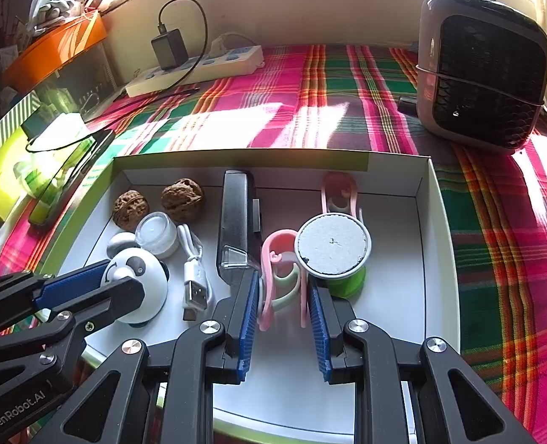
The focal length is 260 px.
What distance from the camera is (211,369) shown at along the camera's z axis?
0.067m

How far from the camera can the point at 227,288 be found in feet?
0.465

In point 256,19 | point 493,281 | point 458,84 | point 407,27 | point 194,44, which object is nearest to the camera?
point 493,281

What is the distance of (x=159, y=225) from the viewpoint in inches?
6.12

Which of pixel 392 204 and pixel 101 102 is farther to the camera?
pixel 101 102

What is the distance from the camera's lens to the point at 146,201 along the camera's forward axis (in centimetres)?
18.0

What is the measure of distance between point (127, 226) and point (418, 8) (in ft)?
1.699

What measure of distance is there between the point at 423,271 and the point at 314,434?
10.2 centimetres

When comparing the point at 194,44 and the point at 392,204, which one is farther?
the point at 194,44

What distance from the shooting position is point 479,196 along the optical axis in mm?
147

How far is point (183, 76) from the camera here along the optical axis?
0.343 meters

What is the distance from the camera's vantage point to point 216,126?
0.248m

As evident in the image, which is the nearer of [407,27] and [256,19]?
[407,27]

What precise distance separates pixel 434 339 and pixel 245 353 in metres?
0.062

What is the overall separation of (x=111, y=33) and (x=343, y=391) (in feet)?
2.291

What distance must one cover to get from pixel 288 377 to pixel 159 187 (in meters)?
0.174

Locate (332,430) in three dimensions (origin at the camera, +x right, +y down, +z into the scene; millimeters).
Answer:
(26, 96, 88)

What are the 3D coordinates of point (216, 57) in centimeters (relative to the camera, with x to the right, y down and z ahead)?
(-9.3, -25.9, 34.6)

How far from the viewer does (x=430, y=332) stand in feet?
0.334

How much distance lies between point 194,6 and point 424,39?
1.418 ft

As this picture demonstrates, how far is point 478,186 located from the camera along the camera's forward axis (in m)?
0.151

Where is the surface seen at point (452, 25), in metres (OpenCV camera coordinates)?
(0.123, -0.135, 0.108)

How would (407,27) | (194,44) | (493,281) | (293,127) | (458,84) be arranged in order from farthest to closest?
(194,44), (407,27), (293,127), (458,84), (493,281)
